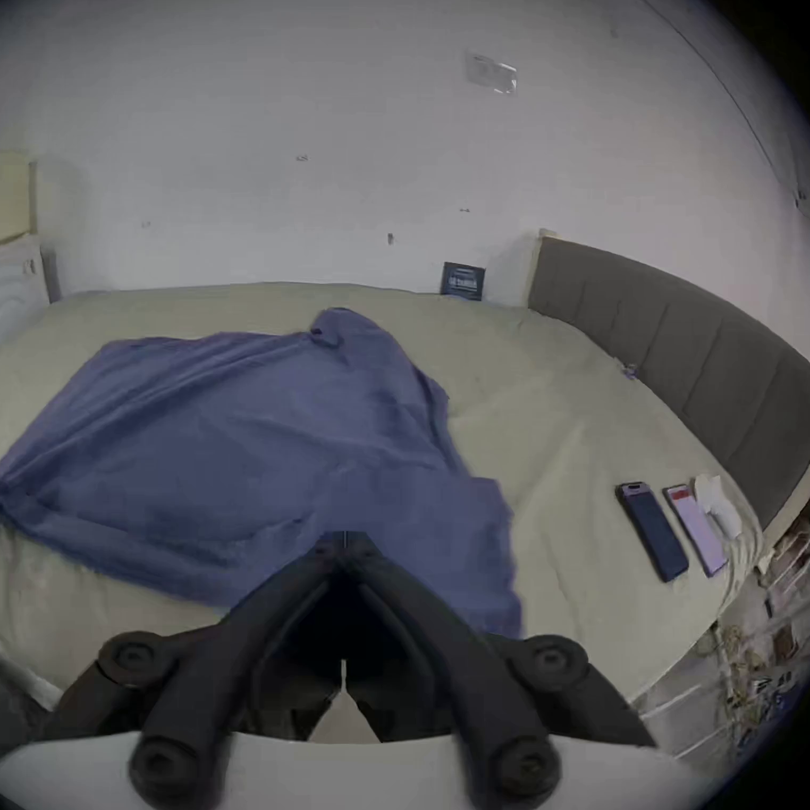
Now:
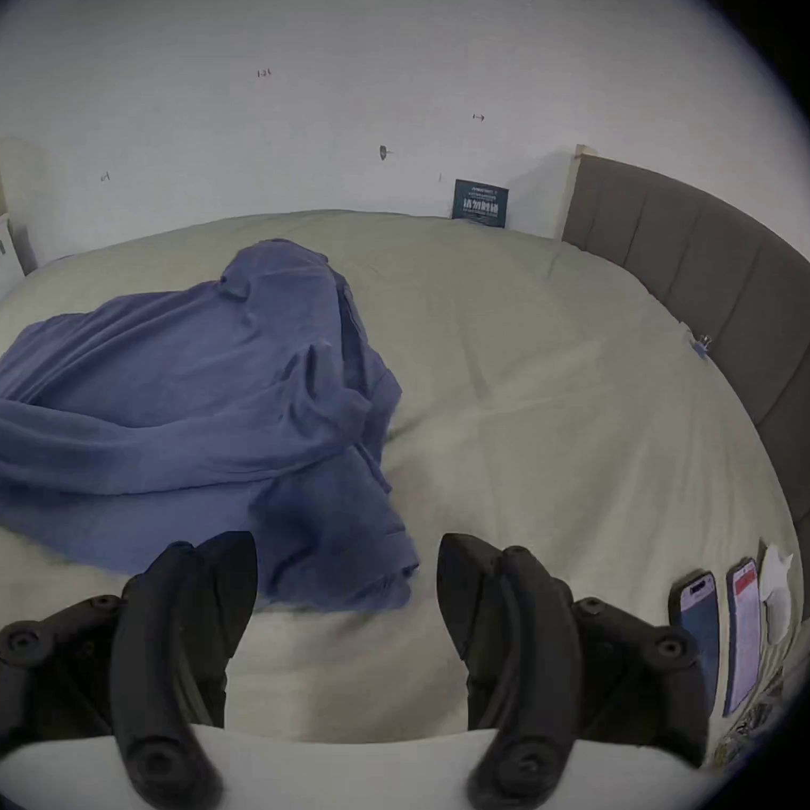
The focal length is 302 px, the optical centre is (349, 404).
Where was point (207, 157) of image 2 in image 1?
[246, 226]
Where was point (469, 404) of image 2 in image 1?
[482, 402]
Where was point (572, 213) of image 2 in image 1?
[534, 285]
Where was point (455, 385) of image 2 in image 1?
[473, 394]
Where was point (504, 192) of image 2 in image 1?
[481, 271]
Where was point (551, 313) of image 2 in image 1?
[520, 359]
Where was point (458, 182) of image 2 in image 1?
[446, 264]
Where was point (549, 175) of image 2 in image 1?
[517, 254]
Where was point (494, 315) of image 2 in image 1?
[486, 361]
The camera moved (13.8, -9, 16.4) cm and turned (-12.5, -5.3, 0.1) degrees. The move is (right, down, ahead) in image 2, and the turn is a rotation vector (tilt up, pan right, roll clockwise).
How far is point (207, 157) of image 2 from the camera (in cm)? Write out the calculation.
In image 1: (246, 226)
Lens distortion: too large to triangulate
Estimated depth ≈ 65.7 cm
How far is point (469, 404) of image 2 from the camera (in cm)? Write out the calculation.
In image 1: (482, 402)
Lens distortion: too large to triangulate
Estimated depth ≈ 21.8 cm
